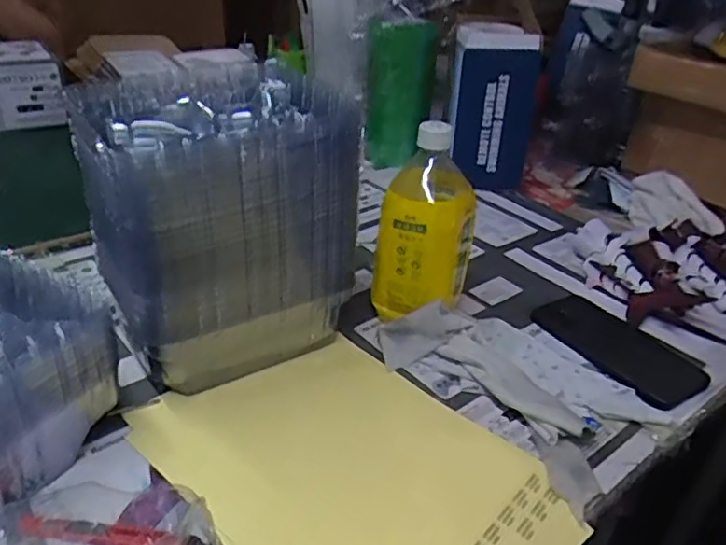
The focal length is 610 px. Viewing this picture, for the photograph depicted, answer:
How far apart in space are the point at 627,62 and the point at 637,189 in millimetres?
185

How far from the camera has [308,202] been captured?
489mm

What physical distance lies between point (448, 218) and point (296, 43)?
74.4cm

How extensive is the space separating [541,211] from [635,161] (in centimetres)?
16.8

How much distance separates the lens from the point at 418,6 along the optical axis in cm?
87.7

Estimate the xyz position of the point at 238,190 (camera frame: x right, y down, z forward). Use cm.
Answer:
(-9.1, -6.0, 44.8)

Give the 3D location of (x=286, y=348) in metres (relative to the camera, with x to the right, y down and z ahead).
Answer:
(-0.069, 0.069, 0.554)

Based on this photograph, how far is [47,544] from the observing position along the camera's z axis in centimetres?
39.7

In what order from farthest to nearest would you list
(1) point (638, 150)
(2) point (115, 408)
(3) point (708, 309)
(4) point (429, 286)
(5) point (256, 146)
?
(1) point (638, 150)
(3) point (708, 309)
(4) point (429, 286)
(2) point (115, 408)
(5) point (256, 146)

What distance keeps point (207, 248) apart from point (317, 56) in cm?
72.8

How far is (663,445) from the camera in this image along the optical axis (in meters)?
0.506

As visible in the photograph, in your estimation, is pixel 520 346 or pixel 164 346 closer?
pixel 164 346

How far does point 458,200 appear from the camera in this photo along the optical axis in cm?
57.5

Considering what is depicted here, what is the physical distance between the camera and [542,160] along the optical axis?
1.042m

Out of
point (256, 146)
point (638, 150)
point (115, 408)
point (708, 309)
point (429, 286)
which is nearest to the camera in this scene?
point (256, 146)

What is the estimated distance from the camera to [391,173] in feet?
3.046

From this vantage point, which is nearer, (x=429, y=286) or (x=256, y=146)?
(x=256, y=146)

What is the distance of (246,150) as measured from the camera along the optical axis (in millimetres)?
435

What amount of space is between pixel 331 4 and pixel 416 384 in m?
0.724

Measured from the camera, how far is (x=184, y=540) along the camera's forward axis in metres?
0.399

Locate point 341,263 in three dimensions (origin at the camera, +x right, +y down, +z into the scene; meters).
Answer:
(-0.020, -0.008, 0.549)

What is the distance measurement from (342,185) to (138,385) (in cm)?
24.6
